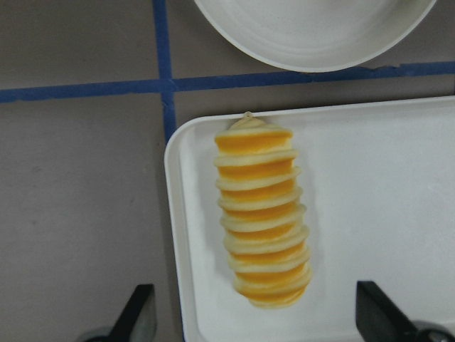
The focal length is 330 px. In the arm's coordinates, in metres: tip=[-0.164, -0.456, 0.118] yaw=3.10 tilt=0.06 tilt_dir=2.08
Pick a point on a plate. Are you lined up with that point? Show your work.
Plate: at (310, 35)
Where the gripper would land: (241, 233)
Offset right in the image ≈ 0.056 m
Offset up in the image ≈ 0.146 m
Image right, in the arm's axes = (cos(yaw), sin(yaw)) = (cos(3.10), sin(3.10)) = (-0.999, 0.042)
Image up, in the arm's axes = (-sin(yaw), cos(yaw)) = (-0.042, -0.999)
Move = offset right × image right + offset up × image up = 0.056 × (-0.999, 0.042) + 0.146 × (-0.042, -0.999) = (-0.062, -0.144) m
New position = tip + move = (-0.164, -0.456) + (-0.062, -0.144) = (-0.226, -0.600) m
Distance to move = √((-0.062)² + (-0.144)²) = 0.157 m
Lined up (within 0.02 m)? 0.157 ≥ 0.02, so no
